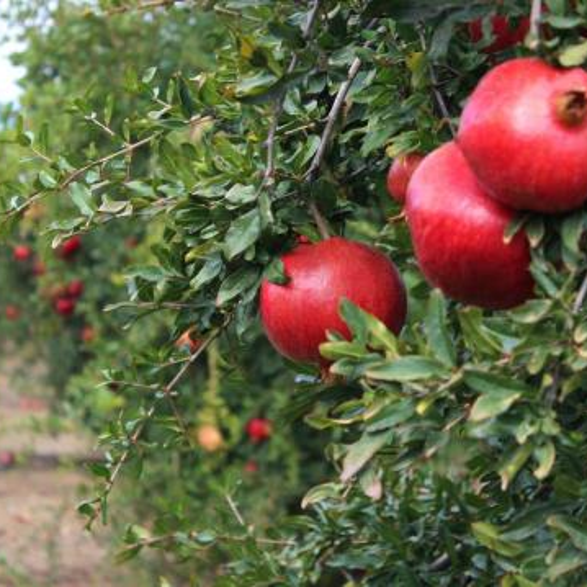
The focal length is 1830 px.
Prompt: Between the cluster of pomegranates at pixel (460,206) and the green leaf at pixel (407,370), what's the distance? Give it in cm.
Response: About 9.5 centimetres apart.

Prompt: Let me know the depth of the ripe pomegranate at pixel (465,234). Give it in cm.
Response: Somewhere near 99.9 centimetres.

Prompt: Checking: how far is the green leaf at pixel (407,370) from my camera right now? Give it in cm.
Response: I'd say 101.0 centimetres.

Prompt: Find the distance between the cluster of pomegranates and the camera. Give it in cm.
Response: Around 100.3 centimetres.

